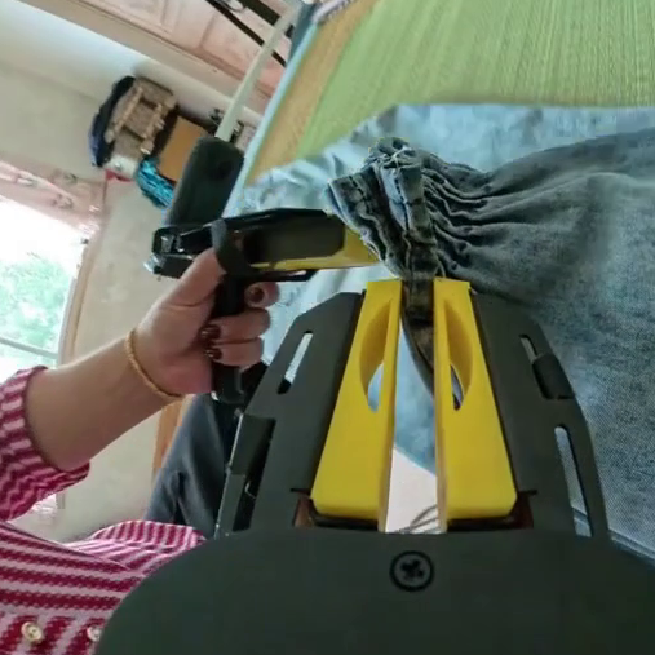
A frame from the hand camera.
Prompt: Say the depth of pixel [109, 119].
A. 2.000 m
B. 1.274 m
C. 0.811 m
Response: A.

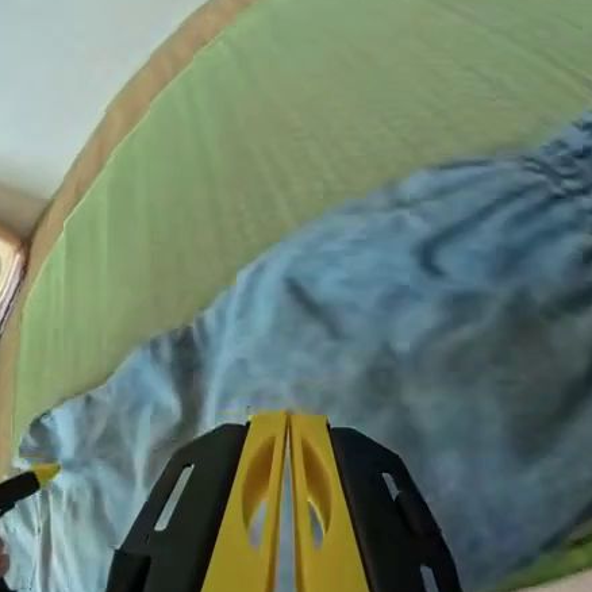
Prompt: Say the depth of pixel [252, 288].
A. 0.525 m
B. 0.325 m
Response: B.

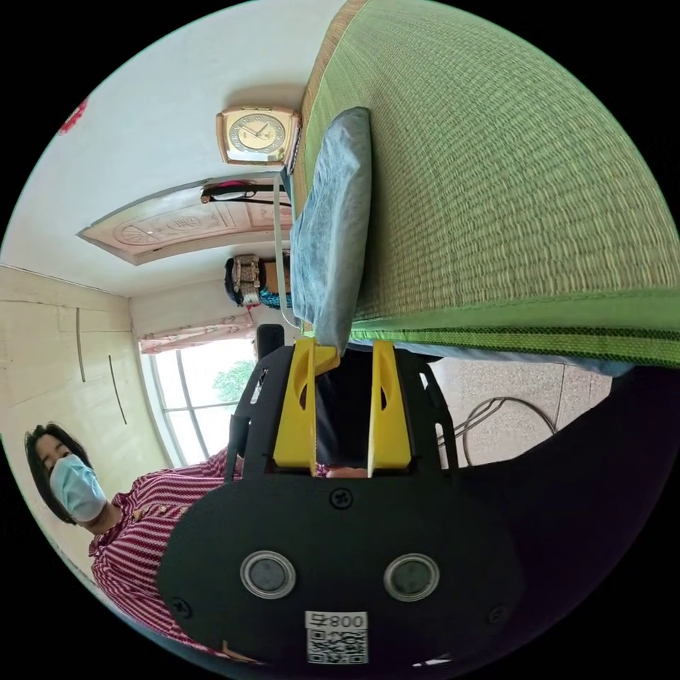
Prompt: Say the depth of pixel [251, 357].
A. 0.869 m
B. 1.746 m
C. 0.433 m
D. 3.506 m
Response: D.

